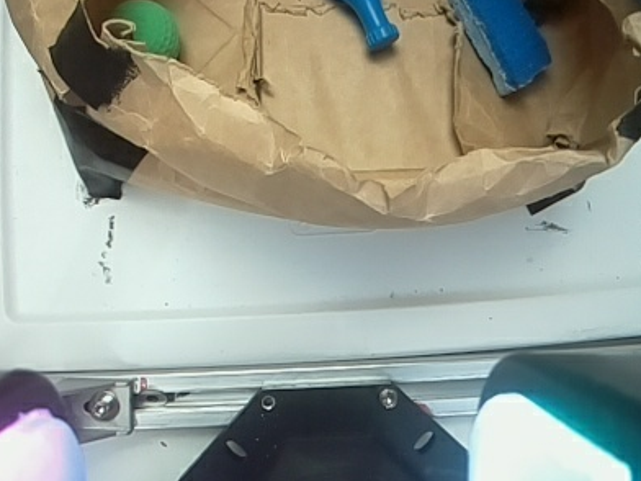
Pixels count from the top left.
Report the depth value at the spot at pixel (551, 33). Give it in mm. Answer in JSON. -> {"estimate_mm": 288}
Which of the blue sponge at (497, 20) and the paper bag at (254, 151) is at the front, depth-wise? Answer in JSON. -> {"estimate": "paper bag"}
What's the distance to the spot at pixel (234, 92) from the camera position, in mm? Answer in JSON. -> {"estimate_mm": 278}
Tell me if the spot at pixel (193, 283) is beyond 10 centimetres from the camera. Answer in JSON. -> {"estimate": true}
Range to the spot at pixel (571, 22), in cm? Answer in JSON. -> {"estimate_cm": 28.4}
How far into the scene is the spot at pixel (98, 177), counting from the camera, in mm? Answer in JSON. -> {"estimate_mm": 259}
